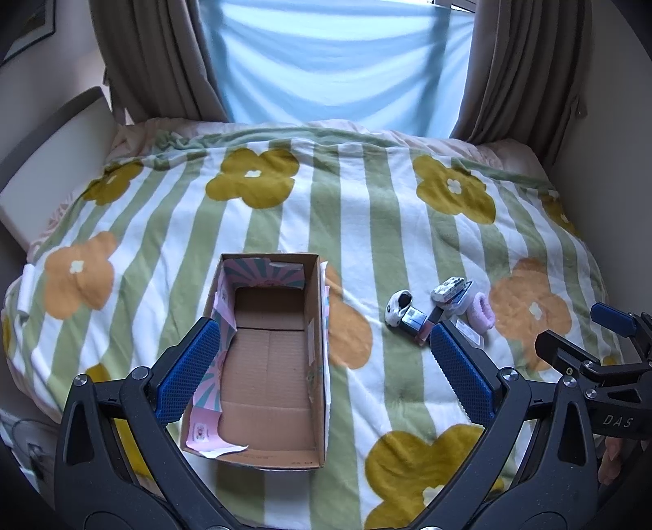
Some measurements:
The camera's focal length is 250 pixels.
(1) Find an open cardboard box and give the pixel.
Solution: (x=269, y=367)
